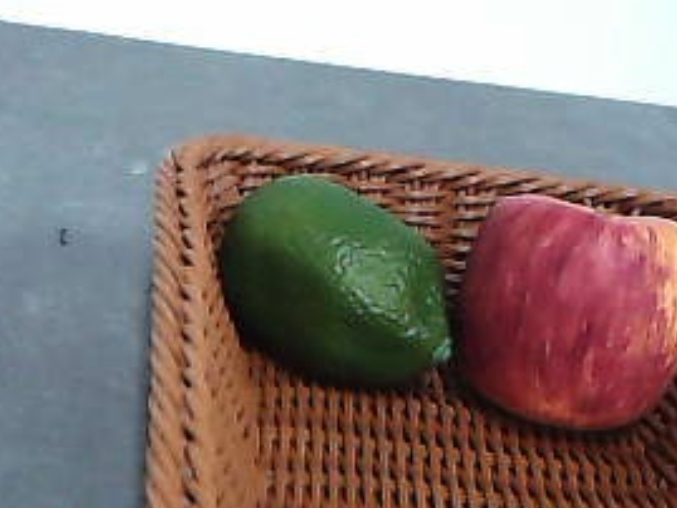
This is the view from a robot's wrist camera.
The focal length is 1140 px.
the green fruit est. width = 5.7 cm
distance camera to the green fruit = 34.9 cm
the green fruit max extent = 8.1 cm
